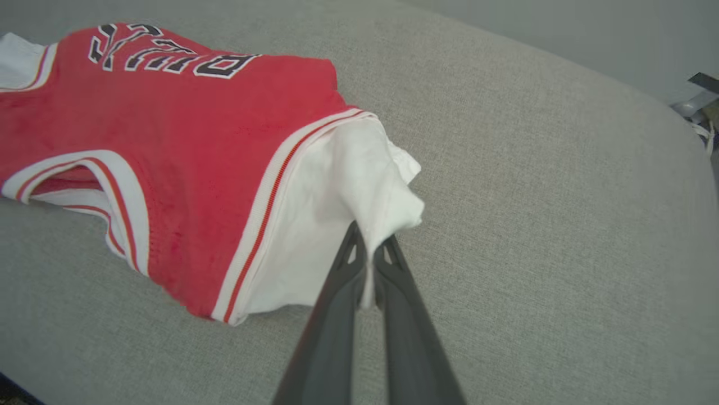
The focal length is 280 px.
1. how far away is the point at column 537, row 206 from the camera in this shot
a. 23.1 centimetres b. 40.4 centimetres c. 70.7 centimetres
a
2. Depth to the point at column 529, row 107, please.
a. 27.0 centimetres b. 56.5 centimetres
a
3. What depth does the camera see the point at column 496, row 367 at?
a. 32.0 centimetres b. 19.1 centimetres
b
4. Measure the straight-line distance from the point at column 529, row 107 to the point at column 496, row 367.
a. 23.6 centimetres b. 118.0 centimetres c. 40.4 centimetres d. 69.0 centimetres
a
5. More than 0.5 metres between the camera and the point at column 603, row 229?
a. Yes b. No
b
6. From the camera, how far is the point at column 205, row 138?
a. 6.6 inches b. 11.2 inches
a
